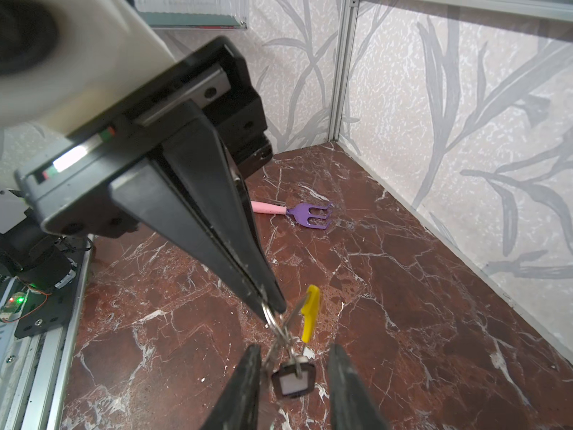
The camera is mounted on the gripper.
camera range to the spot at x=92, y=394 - 34 centimeters
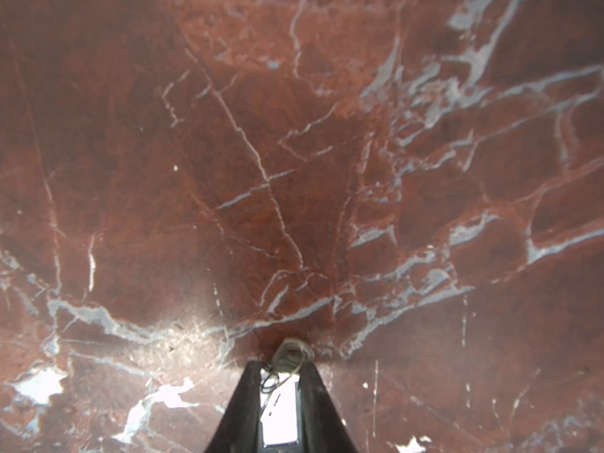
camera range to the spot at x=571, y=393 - 12 centimeters
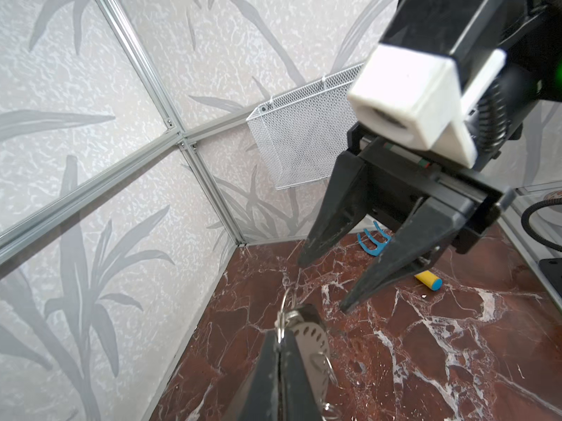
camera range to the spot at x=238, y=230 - 87 centimeters
